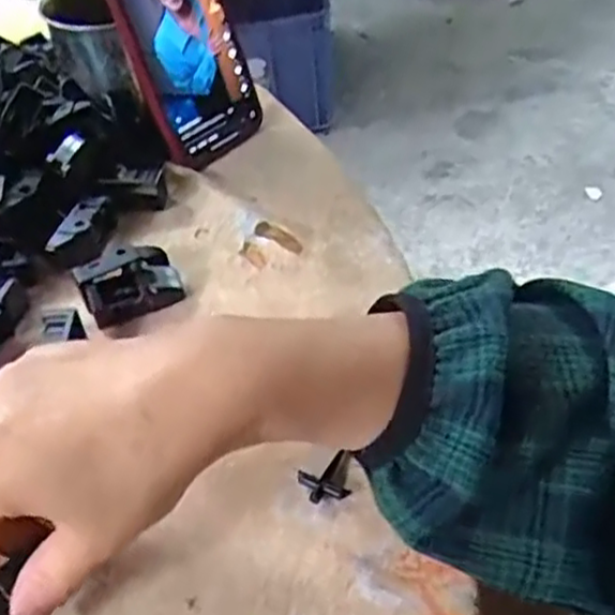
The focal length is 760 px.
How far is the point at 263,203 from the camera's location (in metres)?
0.46

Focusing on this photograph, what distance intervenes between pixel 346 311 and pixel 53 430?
0.20m

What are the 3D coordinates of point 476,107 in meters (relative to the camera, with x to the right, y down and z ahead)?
(0.474, -0.563, 2.149)

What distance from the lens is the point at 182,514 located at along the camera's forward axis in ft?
1.02

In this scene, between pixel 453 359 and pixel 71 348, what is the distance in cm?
13.8

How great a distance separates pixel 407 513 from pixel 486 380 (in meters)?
0.06

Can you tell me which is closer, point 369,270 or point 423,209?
point 369,270

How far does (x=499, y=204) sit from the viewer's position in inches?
71.78

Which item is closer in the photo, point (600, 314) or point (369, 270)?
point (600, 314)

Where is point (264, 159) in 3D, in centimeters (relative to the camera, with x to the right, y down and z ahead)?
(-2.8, -9.7, 49.2)

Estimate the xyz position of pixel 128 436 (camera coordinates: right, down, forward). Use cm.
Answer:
(-5.5, 4.0, 23.3)

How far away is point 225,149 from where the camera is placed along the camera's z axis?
50.1cm

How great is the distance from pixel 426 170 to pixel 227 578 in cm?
166.6

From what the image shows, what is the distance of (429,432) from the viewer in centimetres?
27.8

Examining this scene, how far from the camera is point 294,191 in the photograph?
1.524 feet

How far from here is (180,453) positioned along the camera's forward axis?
0.765 feet

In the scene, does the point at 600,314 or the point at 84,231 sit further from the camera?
the point at 84,231

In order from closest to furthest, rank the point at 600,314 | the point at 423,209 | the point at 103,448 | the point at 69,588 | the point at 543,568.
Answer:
the point at 103,448 < the point at 69,588 < the point at 543,568 < the point at 600,314 < the point at 423,209

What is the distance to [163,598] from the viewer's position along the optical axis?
290 millimetres

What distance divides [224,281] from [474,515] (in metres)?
0.19

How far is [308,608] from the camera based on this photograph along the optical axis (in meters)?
0.29

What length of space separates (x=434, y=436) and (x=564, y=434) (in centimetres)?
5.5

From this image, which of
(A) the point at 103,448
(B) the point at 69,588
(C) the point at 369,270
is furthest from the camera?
(C) the point at 369,270
